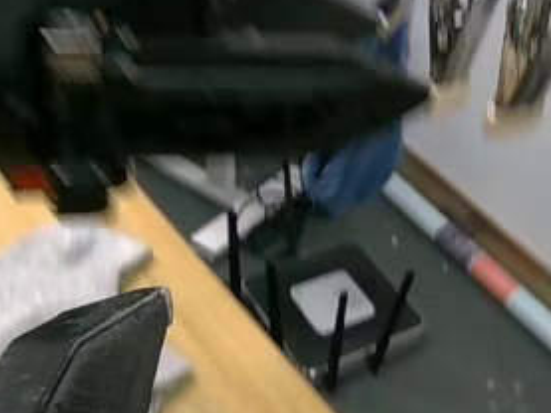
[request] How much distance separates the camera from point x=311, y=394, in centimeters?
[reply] 37.1 centimeters
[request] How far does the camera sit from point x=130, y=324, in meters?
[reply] 0.097 meters
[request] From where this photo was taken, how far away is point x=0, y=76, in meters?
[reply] 0.165 meters
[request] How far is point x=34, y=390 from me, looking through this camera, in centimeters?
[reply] 7.5 centimeters
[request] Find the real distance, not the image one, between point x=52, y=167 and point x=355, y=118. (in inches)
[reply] 2.7 inches
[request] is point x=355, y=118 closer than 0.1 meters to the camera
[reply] no
